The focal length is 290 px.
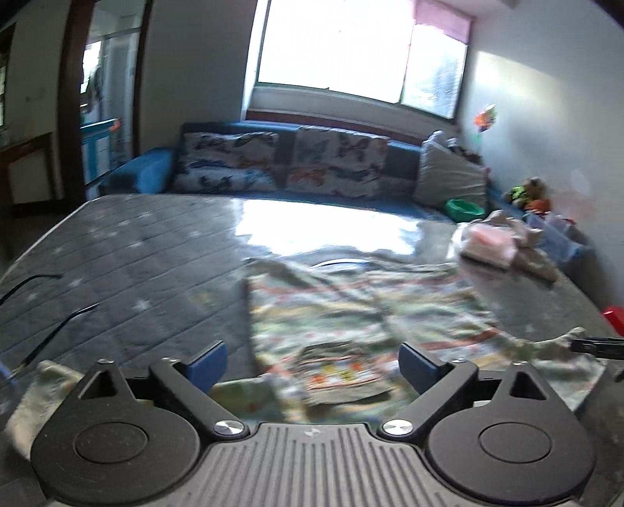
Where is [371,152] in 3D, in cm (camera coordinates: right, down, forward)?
(38.1, -80.5, 177.4)

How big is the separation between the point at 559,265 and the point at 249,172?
1.935 meters

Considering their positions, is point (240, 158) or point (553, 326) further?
point (240, 158)

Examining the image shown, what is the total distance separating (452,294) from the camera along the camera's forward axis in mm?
407

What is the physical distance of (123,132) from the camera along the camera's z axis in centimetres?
277.6

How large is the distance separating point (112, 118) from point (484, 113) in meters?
4.201

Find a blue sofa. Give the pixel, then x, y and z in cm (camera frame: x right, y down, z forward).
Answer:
[133, 172], at (-87.1, -49.2, 114.0)

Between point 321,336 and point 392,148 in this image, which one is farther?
point 392,148

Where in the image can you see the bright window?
(351, 47)

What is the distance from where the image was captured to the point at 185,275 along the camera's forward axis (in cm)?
35.7

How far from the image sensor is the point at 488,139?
2077 millimetres

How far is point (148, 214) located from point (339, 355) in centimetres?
45.2

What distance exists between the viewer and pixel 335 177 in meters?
1.770

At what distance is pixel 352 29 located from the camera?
200.5 centimetres

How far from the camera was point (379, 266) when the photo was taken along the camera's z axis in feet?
1.462

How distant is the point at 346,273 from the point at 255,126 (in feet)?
5.422

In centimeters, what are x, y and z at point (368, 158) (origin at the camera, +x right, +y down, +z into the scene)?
(35.9, -75.8, 178.4)

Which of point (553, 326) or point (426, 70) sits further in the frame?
point (426, 70)

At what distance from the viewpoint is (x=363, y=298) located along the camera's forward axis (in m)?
0.368
